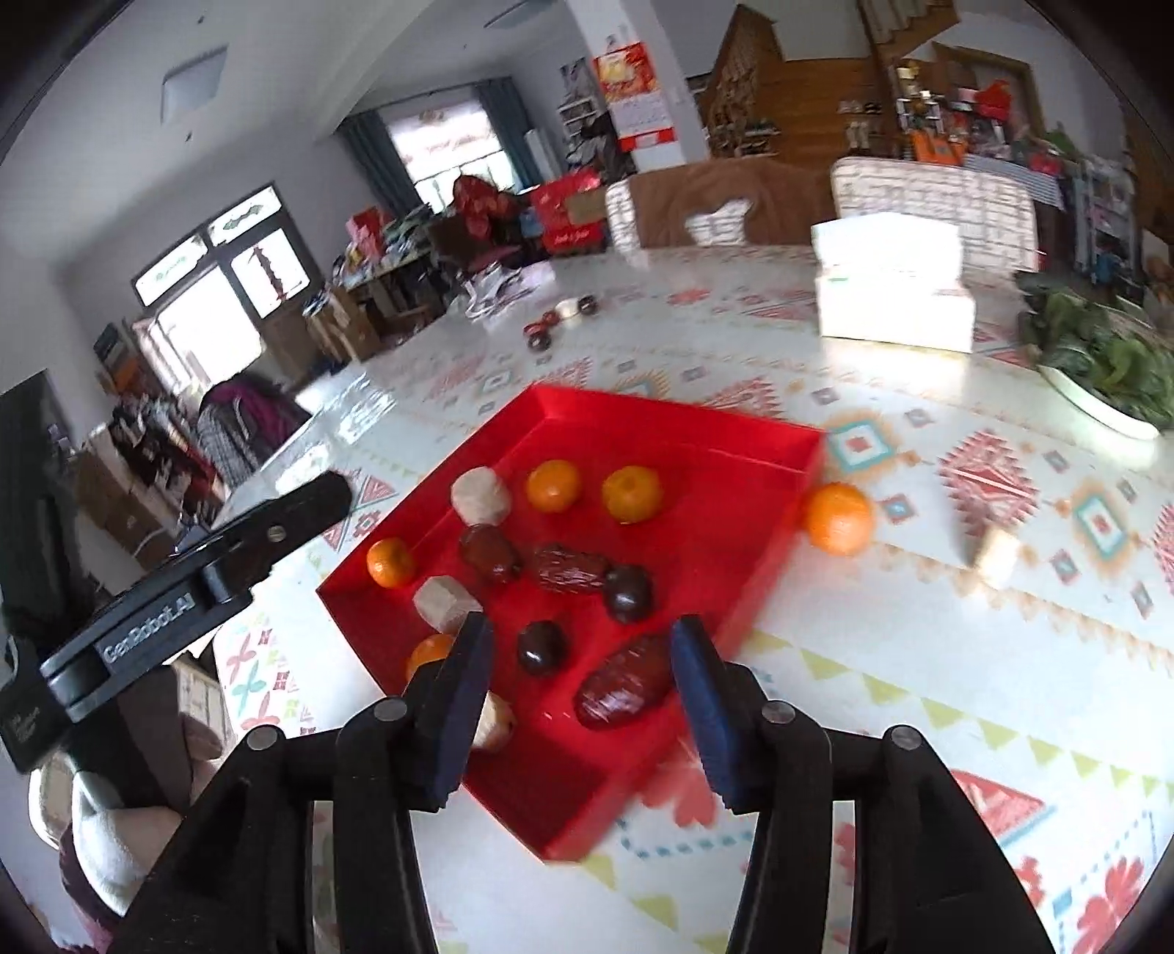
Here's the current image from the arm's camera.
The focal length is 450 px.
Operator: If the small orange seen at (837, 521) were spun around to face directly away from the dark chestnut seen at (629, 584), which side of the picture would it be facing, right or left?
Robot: right
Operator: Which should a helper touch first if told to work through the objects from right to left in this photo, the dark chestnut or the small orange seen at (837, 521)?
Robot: the small orange
